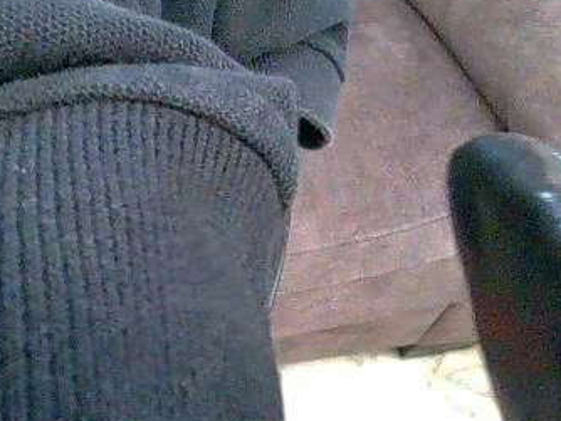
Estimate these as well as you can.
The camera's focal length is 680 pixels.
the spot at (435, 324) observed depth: 868 mm.
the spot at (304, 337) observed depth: 763 mm.
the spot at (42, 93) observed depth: 65 mm.
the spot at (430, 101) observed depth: 700 mm.
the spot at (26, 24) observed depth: 68 mm.
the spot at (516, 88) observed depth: 684 mm.
